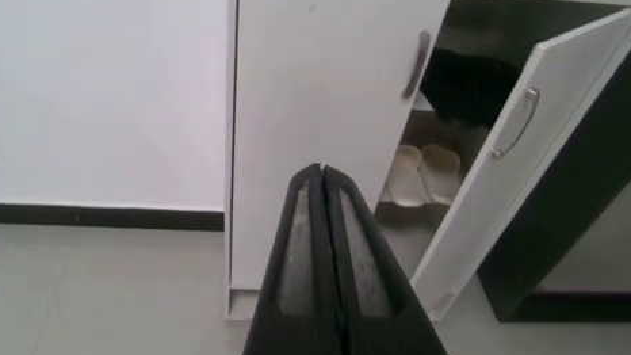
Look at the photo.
what is distance of the point at (10, 278) to the camera
=> 0.968m
What distance is there between the point at (423, 33) and the point at (509, 278)?
=> 0.733m
Find the distance between the point at (466, 331) and the camera.
=> 1.079m
Where along the depth axis is the point at (471, 133), counting from the camera?
=> 0.943m
In this picture, how far from the camera is the point at (423, 33)?
=> 0.545m
Camera distance of the point at (509, 278)?
=> 1.060m
What's the depth to the point at (206, 128)?
=> 0.943m
please estimate depth for the point at (199, 161)
=> 1.003m
